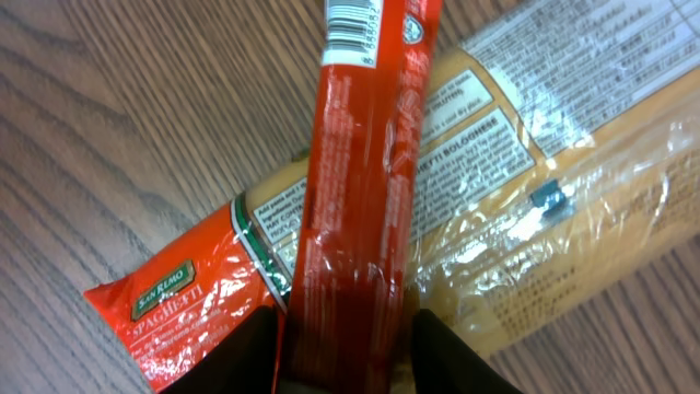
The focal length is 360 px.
measured distance pixel (634, 300) to pixel (363, 151) (millimetres):
113
range to pixel (363, 151) (millimetres):
86
pixel (333, 378) observed depth (millimetres):
86
pixel (606, 64) depth from viewpoint (millimetres):
91
dist pixel (333, 378) to pixel (454, 42) (millimetres):
112
line length pixel (433, 298) to pixel (591, 346) (millimetres):
73
pixel (634, 300) distance to camera (millimetres):
122
viewer distance to pixel (454, 42) (millimetres):
123
